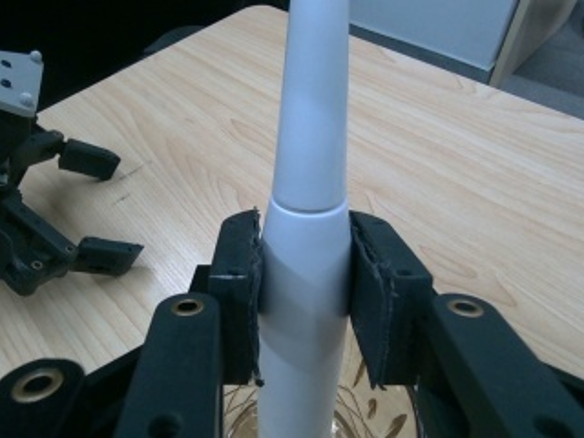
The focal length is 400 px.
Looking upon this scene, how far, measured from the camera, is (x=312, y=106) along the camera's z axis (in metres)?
0.08

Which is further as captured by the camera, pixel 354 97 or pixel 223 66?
pixel 223 66

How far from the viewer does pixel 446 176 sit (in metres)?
0.29

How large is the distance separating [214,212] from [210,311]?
0.22m

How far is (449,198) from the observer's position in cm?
28.0

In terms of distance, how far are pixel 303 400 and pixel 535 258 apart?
0.21m

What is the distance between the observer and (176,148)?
32.5 centimetres

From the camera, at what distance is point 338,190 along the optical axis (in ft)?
0.27

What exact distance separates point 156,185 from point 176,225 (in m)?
0.05

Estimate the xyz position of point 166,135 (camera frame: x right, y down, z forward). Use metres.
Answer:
(-0.108, -0.072, 0.336)

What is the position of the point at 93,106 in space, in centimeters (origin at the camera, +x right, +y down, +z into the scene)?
(-19.1, -10.8, 36.9)

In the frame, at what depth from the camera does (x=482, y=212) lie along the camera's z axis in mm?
271

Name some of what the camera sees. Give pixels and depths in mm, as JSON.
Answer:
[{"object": "grey-white handle", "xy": [311, 165], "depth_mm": 79}]

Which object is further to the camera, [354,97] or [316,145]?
[354,97]

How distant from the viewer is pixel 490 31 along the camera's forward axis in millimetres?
1178

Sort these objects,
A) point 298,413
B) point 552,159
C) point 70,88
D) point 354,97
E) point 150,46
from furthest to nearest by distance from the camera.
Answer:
1. point 150,46
2. point 70,88
3. point 354,97
4. point 552,159
5. point 298,413

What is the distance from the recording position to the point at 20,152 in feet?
0.77
